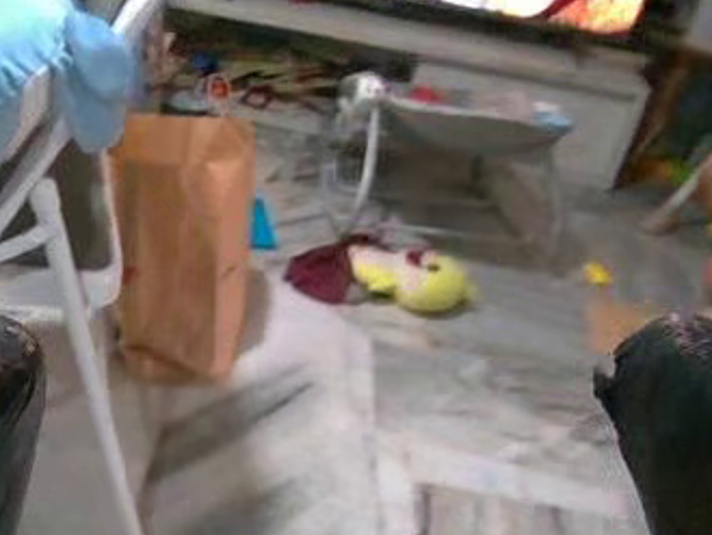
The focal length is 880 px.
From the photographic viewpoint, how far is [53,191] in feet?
2.530

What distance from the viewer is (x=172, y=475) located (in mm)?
1169

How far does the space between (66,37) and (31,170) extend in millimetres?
118

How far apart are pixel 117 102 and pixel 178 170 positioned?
475mm

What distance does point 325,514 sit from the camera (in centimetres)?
117.5

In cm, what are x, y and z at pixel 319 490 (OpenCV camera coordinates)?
(-5.2, 31.1, 120.9)

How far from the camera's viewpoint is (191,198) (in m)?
1.220

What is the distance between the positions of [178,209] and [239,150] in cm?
13.2

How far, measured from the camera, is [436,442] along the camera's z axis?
1.354m

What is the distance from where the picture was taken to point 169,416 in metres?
1.271

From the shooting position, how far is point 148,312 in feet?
4.266

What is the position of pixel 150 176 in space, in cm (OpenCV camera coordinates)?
(-28.7, -12.6, 120.8)

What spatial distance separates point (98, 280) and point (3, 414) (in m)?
0.811

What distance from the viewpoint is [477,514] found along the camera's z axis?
124.3 cm

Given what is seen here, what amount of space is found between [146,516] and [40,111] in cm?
60.3

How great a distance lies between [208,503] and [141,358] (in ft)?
0.966

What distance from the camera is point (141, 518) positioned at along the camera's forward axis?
3.588 ft

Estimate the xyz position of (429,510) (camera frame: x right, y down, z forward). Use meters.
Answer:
(0.101, 0.339, 1.225)
